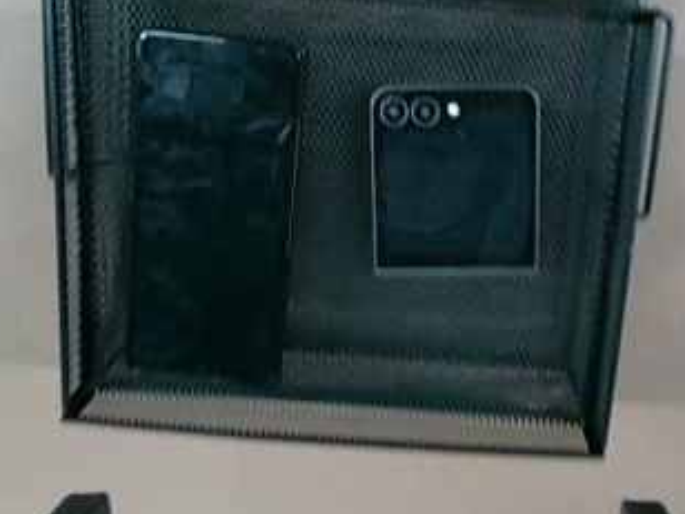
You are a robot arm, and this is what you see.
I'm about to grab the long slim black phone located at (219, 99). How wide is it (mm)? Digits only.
69
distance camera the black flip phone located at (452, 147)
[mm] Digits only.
367
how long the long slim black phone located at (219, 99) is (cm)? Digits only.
15.3
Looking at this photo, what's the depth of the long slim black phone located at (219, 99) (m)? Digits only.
0.366
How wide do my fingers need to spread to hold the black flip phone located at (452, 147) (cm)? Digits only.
7.0
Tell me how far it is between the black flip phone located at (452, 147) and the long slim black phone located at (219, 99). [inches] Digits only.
4.0
